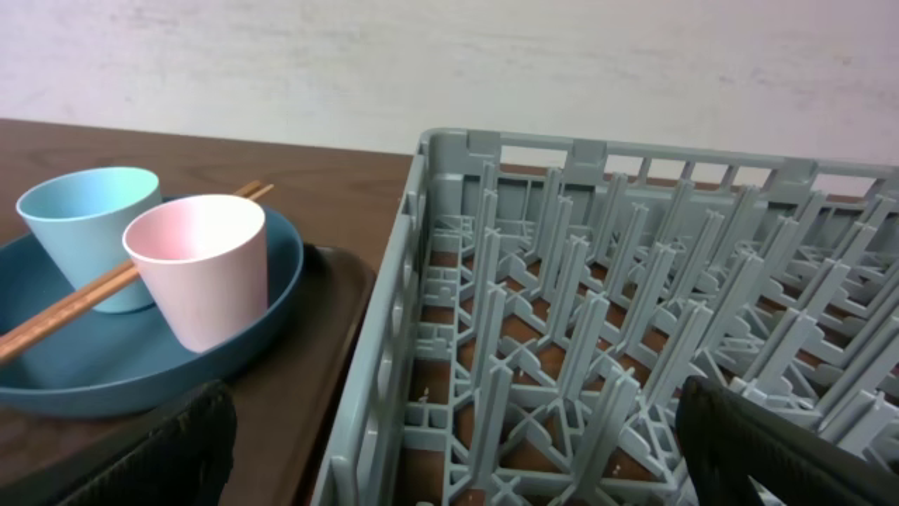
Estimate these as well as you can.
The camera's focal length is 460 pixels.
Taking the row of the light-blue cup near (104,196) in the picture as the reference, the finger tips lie below it.
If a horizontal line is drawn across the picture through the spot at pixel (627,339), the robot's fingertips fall below it.
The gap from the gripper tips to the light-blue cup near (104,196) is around 0.337 meters.
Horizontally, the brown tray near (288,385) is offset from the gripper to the left.
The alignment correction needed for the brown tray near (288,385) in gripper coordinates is 0.098 meters left and 0.122 meters down.
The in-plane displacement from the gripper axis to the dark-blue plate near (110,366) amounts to 0.210 meters left and 0.111 meters down.
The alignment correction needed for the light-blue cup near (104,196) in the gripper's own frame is 0.242 meters left and 0.026 meters down.
